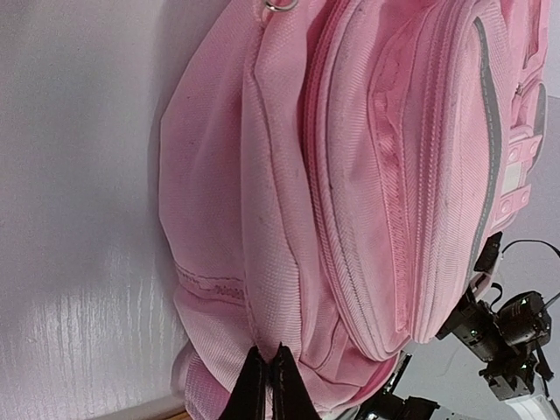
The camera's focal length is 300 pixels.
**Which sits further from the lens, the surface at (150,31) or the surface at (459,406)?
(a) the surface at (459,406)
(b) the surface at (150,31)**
(a)

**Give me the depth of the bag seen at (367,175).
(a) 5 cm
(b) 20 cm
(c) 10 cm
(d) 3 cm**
(c)

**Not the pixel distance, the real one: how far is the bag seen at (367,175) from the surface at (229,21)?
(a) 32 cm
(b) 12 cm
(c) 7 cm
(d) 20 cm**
(c)

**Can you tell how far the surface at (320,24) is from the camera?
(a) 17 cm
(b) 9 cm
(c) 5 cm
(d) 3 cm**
(b)

